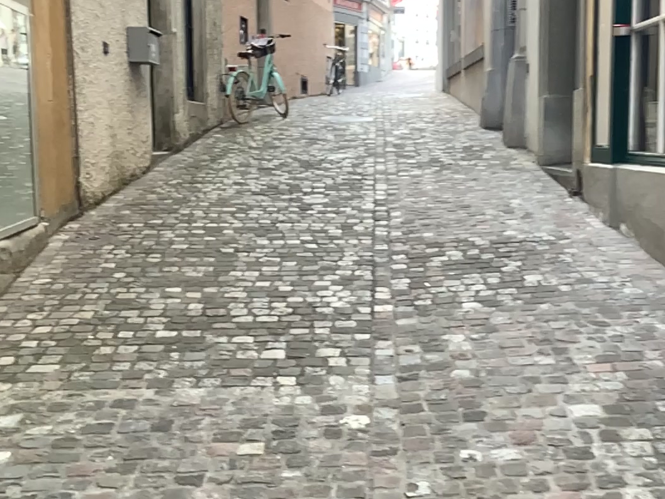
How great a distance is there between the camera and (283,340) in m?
4.25

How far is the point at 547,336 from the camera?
417 cm

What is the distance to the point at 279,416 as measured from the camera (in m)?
3.49

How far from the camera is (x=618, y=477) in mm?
2913

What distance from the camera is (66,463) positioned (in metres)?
3.20

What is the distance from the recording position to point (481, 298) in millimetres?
4743

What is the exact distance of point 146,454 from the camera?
3.24 m

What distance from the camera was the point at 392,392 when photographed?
3661mm
